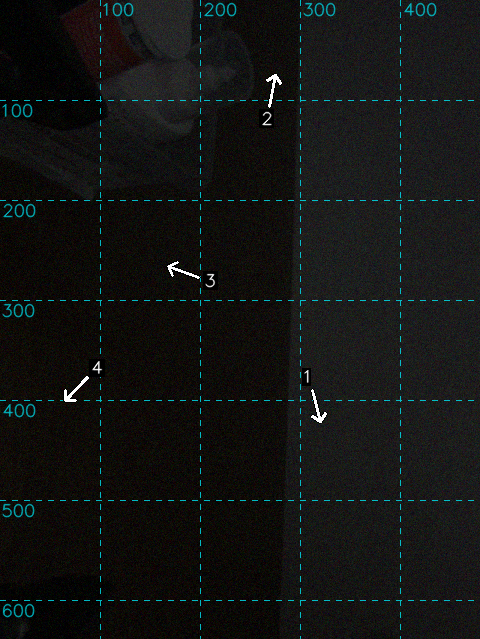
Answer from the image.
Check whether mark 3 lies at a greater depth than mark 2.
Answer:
nope
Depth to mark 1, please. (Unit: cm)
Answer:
around 59.6 cm
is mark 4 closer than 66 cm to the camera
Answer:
yep
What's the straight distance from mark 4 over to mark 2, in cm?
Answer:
around 51.7 cm
